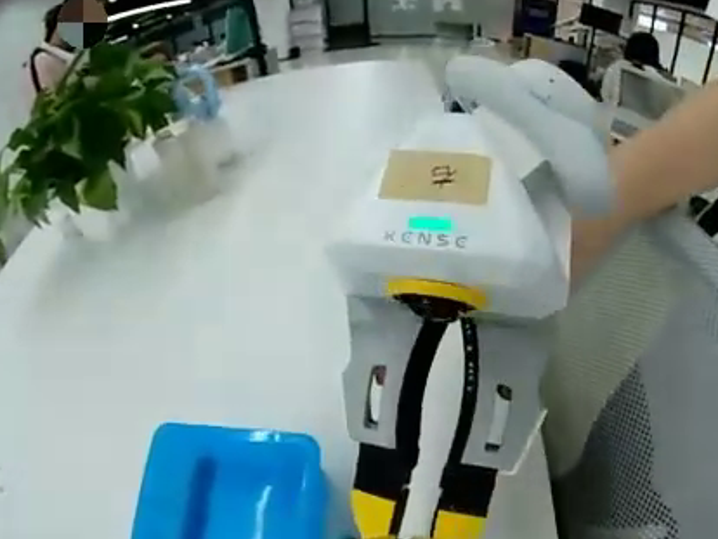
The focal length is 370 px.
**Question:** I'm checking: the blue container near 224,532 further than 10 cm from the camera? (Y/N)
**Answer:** Y

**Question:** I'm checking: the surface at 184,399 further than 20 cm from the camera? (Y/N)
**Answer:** Y

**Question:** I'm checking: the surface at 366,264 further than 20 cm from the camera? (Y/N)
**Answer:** N

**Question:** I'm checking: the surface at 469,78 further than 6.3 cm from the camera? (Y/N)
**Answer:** Y

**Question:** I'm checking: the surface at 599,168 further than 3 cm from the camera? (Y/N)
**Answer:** Y

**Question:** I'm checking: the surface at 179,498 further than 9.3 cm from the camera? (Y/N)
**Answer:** Y

